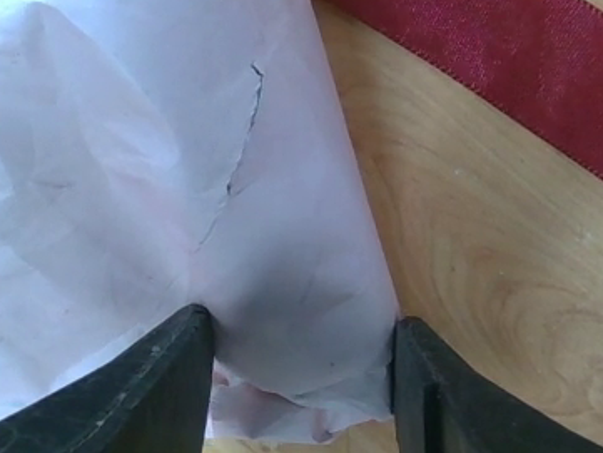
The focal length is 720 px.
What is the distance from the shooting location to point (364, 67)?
145mm

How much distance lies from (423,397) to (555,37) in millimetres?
77

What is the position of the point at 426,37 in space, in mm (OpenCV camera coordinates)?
(25, -37, 141)

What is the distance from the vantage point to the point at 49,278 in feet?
0.412

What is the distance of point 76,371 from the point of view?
0.447 ft

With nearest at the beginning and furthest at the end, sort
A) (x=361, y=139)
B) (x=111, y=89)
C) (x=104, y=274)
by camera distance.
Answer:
(x=111, y=89), (x=104, y=274), (x=361, y=139)

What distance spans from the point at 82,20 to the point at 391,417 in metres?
0.101

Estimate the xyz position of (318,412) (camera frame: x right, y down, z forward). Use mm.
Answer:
(3, 37, 141)

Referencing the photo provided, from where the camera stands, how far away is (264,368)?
0.133 metres

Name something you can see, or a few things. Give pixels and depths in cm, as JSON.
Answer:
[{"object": "bouquet", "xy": [77, 92], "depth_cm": 10.6}]

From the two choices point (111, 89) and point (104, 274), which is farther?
point (104, 274)

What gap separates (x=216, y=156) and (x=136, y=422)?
4.1 cm

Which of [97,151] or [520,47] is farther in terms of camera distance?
[520,47]

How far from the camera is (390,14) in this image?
0.466ft

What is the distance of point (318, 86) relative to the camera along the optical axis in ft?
0.383

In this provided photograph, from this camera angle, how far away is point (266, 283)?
0.403ft

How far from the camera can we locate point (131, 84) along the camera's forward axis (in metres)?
0.102

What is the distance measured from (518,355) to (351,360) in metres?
0.038
